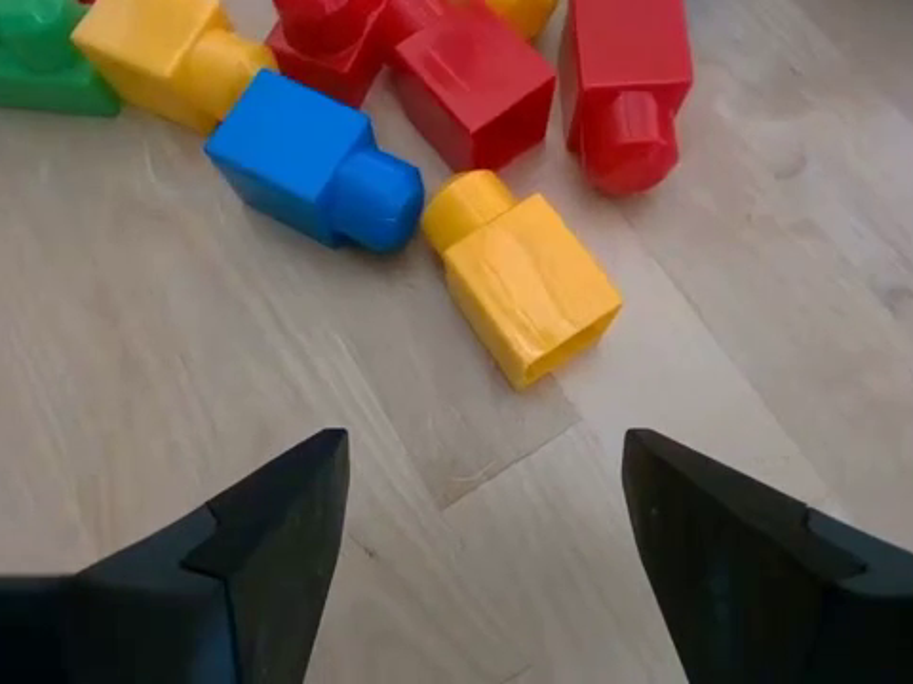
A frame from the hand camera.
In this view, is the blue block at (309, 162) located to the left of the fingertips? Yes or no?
yes
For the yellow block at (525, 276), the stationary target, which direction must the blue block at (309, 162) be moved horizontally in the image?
right
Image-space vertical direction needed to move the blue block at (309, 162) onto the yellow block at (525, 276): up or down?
down
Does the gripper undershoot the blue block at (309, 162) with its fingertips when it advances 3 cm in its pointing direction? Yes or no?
yes
